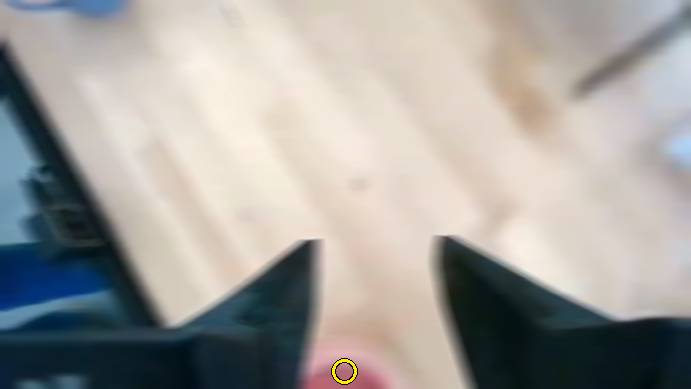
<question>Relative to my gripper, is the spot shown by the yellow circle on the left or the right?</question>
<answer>left</answer>
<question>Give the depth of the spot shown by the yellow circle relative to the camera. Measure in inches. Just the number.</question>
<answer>13</answer>
